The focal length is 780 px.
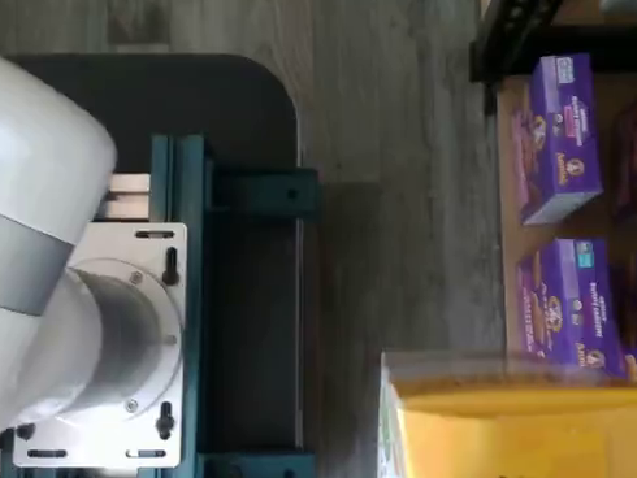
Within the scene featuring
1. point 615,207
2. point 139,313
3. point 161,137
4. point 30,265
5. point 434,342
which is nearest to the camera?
point 30,265

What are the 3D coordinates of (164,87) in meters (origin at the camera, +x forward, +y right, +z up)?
(0.721, -0.141, 0.138)

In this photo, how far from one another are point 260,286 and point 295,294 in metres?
0.032

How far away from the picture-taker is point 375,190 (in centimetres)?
104.4

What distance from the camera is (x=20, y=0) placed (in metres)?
1.122

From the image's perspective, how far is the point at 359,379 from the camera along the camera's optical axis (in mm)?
1005

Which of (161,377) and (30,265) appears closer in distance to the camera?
(30,265)

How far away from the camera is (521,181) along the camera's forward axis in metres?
0.915

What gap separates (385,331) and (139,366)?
1.615 ft

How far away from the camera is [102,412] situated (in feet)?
1.971

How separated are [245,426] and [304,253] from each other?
0.384 metres

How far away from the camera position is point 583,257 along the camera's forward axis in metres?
0.738

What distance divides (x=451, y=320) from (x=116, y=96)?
1.694 feet

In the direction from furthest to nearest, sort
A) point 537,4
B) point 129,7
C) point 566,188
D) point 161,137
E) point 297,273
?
point 129,7, point 537,4, point 566,188, point 297,273, point 161,137

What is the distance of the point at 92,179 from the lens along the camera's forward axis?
36.7 centimetres

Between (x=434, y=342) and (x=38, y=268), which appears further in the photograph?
(x=434, y=342)

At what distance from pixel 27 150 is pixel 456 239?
2.502ft

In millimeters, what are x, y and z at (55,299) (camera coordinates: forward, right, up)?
(405, -134, -31)

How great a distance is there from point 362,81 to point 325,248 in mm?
237

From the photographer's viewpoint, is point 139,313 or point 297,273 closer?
point 139,313

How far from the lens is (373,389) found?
1.002 m

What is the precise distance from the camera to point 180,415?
608 mm

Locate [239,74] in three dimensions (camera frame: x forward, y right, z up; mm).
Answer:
(721, -72, 151)
